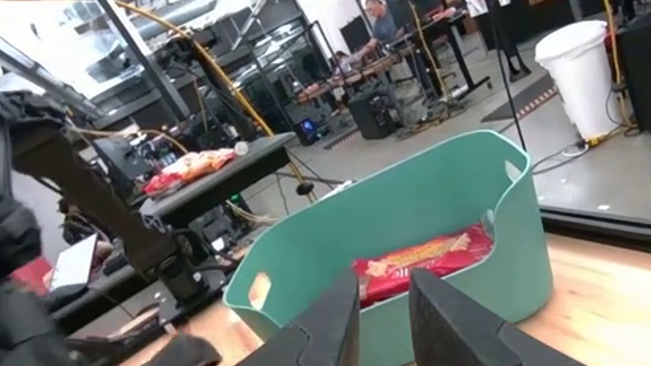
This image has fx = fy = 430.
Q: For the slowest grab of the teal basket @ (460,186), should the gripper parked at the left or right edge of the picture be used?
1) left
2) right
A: 1
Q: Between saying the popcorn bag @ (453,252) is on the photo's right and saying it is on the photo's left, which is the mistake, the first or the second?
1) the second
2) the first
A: 1
